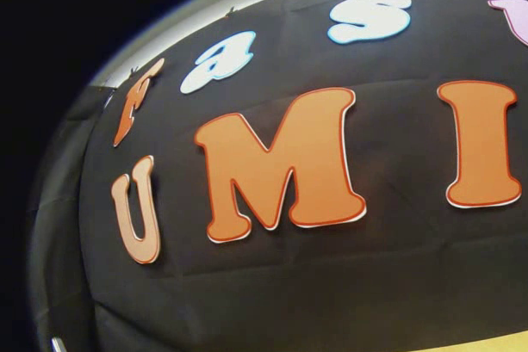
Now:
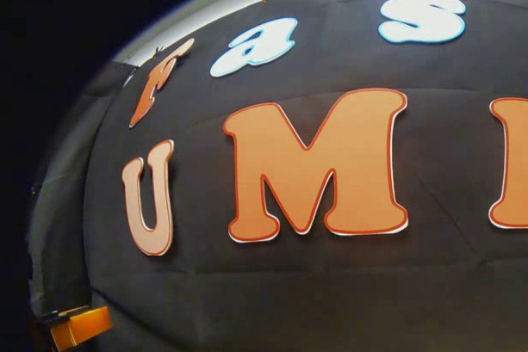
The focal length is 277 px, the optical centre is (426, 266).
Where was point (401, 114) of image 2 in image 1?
[351, 109]
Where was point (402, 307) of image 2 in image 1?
[374, 294]
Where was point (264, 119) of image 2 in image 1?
[228, 128]
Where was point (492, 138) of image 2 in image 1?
[443, 121]
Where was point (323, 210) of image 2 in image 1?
[287, 205]
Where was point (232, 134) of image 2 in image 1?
[202, 145]
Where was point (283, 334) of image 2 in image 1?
[267, 328]
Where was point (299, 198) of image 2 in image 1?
[265, 197]
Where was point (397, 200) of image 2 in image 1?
[354, 190]
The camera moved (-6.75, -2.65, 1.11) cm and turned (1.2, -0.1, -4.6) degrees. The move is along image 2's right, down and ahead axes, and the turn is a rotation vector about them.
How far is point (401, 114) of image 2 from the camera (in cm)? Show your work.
Same point in image 1: (351, 109)
Lens distortion: too large to triangulate
Depth by eye ≈ 42.8 cm
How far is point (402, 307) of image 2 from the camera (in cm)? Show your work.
Same point in image 1: (374, 294)
Lens distortion: too large to triangulate
Depth by eye ≈ 57.1 cm
